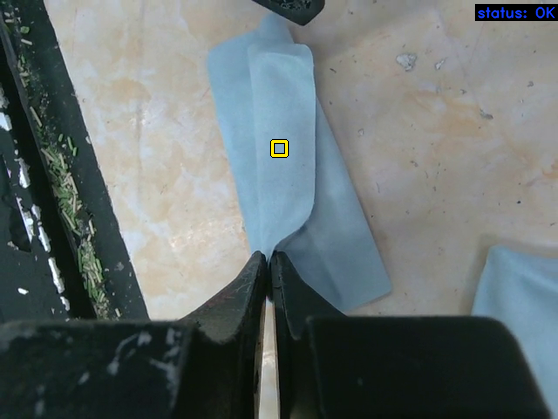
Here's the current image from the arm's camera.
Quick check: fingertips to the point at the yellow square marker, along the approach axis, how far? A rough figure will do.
2 inches
